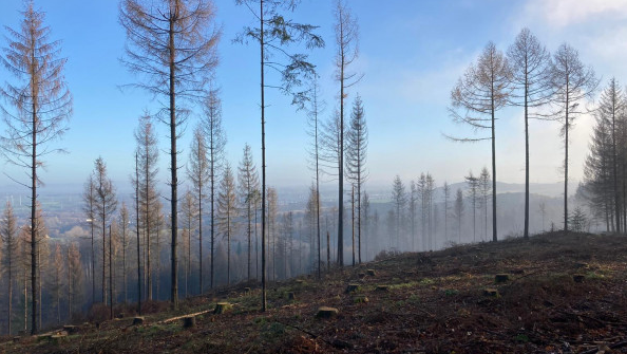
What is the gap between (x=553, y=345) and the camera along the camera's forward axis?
178 inches

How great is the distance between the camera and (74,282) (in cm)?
4119

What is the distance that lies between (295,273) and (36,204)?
166ft

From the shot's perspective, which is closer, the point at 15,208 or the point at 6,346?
the point at 6,346

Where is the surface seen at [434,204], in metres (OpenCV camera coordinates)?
(27.05, 6.18, 71.29)

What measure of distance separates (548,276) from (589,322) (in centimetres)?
322

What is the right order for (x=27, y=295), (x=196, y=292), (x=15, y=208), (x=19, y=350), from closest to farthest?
(x=19, y=350)
(x=15, y=208)
(x=27, y=295)
(x=196, y=292)

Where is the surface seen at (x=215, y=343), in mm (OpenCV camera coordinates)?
(-1789, 3051, 5760)

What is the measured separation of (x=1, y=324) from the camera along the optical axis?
37.8 m

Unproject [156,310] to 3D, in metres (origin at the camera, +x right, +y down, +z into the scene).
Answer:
(-7.51, 6.37, 15.01)

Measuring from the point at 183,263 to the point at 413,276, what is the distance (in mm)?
39800

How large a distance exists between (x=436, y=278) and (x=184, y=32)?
1286 cm

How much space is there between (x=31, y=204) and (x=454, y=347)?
633 inches

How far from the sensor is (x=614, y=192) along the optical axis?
1031 inches

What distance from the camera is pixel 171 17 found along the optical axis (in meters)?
11.2

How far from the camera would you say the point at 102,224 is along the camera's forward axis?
23520mm

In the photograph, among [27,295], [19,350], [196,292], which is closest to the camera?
[19,350]

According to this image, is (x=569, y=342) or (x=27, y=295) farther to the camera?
(x=27, y=295)

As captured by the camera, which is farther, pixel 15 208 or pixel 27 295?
pixel 27 295

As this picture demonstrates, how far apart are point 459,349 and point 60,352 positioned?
298 inches

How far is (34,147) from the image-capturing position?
12621mm

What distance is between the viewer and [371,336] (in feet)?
18.4

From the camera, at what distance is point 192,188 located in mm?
25232
